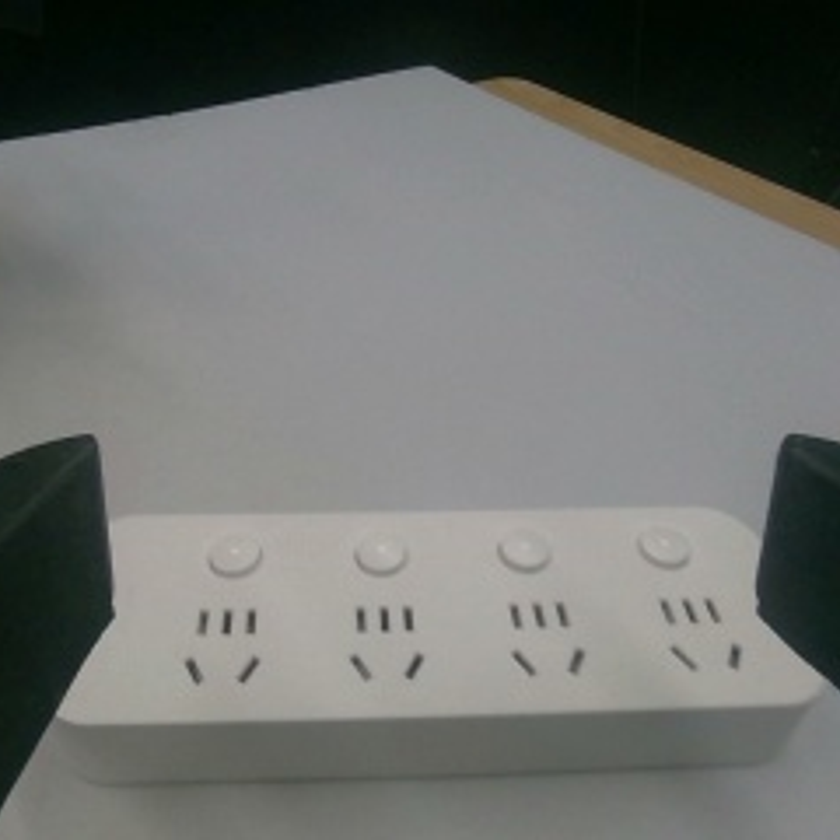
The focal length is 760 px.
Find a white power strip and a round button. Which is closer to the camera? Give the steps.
White power strip: at (341, 645), depth ~ 19.7 cm
Round button: at (236, 551), depth ~ 21.8 cm
Compare the depths: 19.7 < 21.8
Closer: white power strip
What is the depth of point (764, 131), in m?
1.98
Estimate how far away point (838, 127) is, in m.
1.86
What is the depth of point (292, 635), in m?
0.20
